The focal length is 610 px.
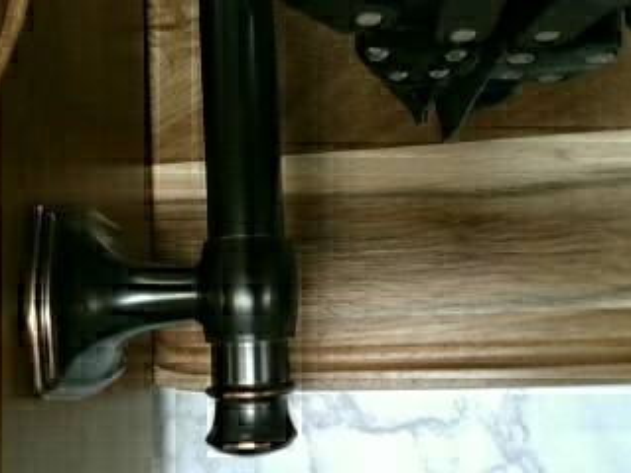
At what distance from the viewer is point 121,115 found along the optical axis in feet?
0.720

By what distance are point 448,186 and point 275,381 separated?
0.108 metres

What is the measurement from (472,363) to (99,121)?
157 millimetres

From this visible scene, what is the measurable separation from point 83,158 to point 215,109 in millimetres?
48

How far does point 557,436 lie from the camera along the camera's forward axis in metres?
0.230

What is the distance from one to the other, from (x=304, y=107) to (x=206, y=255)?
9.5 centimetres

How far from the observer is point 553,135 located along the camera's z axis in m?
0.229

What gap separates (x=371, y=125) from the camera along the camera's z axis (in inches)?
9.34

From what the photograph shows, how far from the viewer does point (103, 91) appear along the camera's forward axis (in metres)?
0.207

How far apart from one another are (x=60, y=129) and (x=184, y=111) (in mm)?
75

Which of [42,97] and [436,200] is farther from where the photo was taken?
[436,200]

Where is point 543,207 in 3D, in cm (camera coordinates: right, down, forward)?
(8.5, -1.1, 22.7)

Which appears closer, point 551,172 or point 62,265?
point 62,265

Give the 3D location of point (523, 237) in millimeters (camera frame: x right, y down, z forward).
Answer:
(78, 0, 227)

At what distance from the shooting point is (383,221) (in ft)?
0.767

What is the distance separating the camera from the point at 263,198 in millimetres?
171

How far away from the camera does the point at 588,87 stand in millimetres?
229

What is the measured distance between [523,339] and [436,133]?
0.084 metres

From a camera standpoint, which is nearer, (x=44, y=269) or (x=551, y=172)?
(x=44, y=269)

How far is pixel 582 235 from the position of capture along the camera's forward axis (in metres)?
0.225

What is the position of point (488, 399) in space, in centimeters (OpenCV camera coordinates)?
(6.6, 6.2, 23.4)
